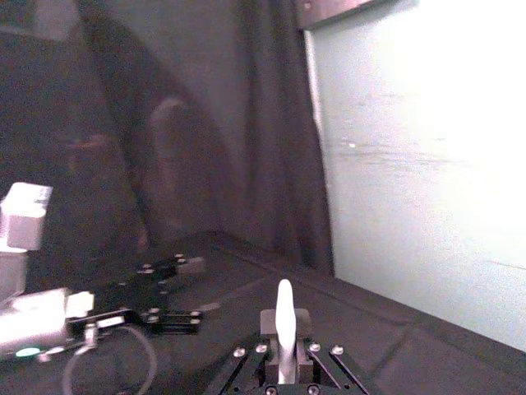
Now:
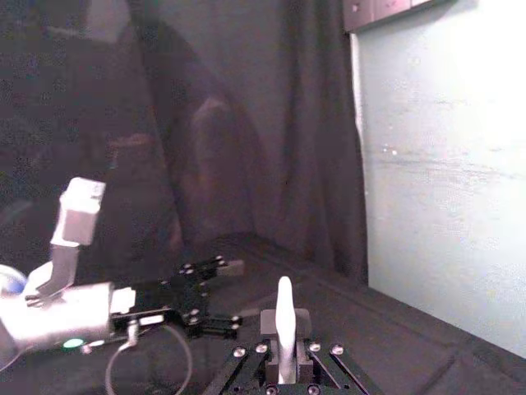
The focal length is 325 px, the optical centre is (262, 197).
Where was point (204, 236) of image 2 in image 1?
[170, 236]
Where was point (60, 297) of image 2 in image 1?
[10, 306]
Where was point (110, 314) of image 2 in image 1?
[66, 320]
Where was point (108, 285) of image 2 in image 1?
[63, 290]
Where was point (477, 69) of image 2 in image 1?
[422, 64]
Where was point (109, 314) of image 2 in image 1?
[65, 320]
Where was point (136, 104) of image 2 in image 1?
[91, 105]
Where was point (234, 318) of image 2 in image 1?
[194, 313]
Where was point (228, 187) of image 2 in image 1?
[191, 185]
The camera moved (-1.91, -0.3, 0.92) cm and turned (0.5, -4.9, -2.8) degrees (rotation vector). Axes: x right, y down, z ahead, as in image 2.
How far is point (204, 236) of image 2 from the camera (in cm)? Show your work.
Match in image 1: (170, 236)
Lens distortion: small
Without the rotation = (170, 236) rotated by (-0.5, 4.9, 2.8) degrees = (197, 234)
Disparity in x = 197 - 204 = -7 px, too small to triangulate
Depth by eye ≈ 86.7 cm
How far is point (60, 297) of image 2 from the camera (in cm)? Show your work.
Match in image 1: (10, 306)
Lens distortion: small
Without the rotation = (10, 306) rotated by (-0.5, 4.9, 2.8) degrees = (47, 291)
Disparity in x = 47 - 60 = -13 px
Pixels from centre = 47 - 262 = -215 px
Depth = (focal length × move right - pixels from centre × move ahead) / disparity = (325 × (-1.91) - (-215) × 0.92) / (-13) = (-620.75 - (-197.8)) / (-13) = -422.95 / (-13) = 32.5 cm
